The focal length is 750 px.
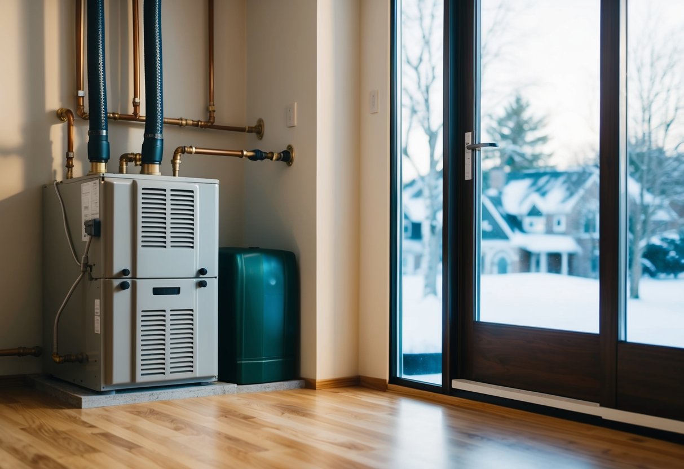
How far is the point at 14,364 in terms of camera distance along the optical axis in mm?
3436

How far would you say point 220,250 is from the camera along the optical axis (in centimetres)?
357

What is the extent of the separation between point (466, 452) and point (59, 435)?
1.34 m

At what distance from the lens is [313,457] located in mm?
2244

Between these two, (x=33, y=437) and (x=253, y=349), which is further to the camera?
(x=253, y=349)

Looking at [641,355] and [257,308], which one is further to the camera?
[257,308]

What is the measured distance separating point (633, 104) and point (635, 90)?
49 mm

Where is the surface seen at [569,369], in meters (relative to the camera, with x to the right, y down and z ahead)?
(0.86, 0.51, 2.82)

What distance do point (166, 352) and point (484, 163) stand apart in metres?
1.56

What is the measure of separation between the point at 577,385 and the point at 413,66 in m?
1.62

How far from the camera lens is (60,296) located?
3.33 meters

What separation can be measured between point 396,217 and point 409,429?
1.17 m

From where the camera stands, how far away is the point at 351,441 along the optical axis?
2459 mm

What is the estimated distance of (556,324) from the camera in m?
2.88

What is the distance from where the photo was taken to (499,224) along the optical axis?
310cm

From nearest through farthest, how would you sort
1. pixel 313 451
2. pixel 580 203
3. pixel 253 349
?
pixel 313 451 → pixel 580 203 → pixel 253 349

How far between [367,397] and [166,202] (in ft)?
4.00

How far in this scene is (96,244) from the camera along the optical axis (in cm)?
307

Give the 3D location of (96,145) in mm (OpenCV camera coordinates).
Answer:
(-1083, -392, 3307)

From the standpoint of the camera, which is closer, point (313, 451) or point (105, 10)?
point (313, 451)

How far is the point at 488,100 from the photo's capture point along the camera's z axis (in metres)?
3.18

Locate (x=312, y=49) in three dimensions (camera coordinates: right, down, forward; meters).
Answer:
(-0.14, -0.89, 3.60)

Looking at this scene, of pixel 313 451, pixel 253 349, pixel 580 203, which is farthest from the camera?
pixel 253 349
